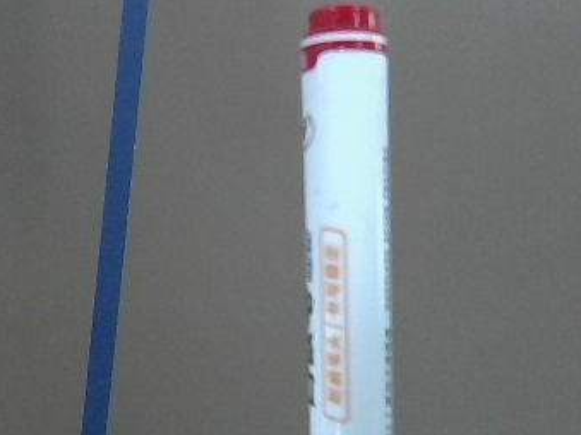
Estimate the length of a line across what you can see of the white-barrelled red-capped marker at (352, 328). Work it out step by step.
True size ~ 1.3 cm
Edge pixels: (309, 330), (390, 328)
Apparent size = sqrt((390 - 309)**2 + (330 - 328)**2) = 81 px
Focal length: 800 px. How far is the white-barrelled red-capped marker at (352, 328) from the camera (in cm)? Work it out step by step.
Depth = focal length * true size / apparent size = 800 * 1.3 / 81 = 12.8 cm
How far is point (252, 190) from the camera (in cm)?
33.0
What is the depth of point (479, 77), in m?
0.34
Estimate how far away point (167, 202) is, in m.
0.33
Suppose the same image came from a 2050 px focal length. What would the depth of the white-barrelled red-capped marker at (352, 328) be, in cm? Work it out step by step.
Depth = focal length * true size / apparent size = 2050 * 1.3 / 81 = 32.9 cm
